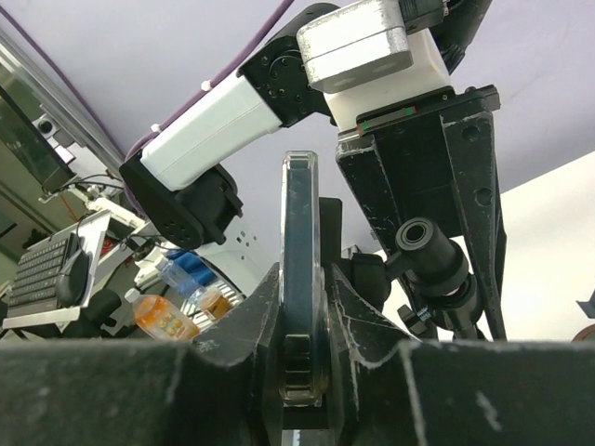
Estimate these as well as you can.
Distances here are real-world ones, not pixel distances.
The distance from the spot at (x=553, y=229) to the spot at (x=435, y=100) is 0.55 m.
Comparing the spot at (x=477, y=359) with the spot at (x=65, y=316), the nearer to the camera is the spot at (x=477, y=359).
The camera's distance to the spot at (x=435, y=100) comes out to 0.19 m.
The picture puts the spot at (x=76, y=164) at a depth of 0.71 m.
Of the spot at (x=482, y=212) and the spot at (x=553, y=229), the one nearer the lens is the spot at (x=482, y=212).
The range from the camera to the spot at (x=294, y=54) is 0.27 m.
